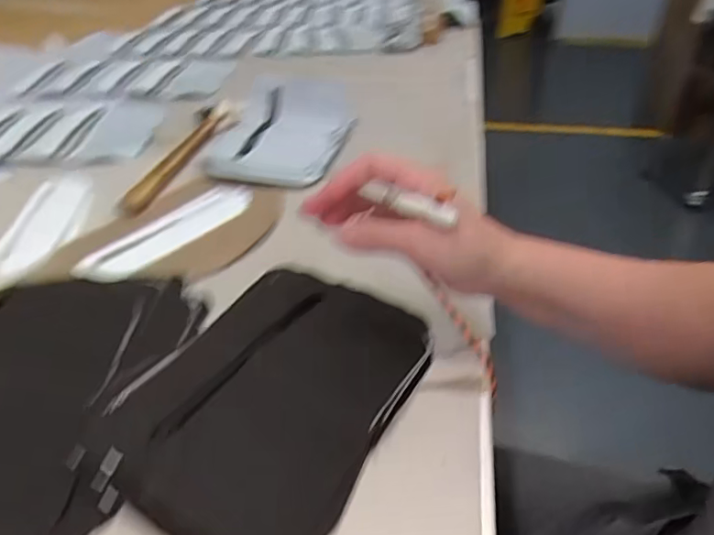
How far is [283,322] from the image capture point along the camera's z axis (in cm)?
40.2

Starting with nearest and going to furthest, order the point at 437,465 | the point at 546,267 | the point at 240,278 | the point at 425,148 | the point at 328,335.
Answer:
1. the point at 437,465
2. the point at 546,267
3. the point at 328,335
4. the point at 240,278
5. the point at 425,148

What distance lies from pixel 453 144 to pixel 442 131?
0.119 feet

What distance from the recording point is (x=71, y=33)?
1.891 meters

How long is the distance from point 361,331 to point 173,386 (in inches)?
5.35

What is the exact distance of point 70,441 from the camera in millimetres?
339

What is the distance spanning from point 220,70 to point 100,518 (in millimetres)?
941

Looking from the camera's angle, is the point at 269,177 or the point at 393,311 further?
the point at 269,177

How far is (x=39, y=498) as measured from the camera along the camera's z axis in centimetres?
32.3

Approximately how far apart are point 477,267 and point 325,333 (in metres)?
0.123

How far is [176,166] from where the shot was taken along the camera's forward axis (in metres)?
0.699

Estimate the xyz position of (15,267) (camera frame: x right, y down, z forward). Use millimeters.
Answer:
(-306, 0, 527)

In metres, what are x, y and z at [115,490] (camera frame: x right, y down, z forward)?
(-0.137, 0.128, 0.331)

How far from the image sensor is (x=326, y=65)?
3.738 feet

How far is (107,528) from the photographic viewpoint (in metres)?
0.310

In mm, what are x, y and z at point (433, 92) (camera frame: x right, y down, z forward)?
(149, -341, 1074)

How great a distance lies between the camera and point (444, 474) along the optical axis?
1.065 ft

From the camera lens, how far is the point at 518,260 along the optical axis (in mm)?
358

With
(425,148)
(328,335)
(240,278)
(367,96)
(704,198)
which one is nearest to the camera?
(328,335)

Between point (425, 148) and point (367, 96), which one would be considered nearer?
point (367, 96)

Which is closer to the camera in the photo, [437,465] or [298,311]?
[437,465]

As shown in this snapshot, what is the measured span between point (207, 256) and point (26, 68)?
38.06 inches

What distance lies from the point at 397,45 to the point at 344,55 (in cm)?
11.2
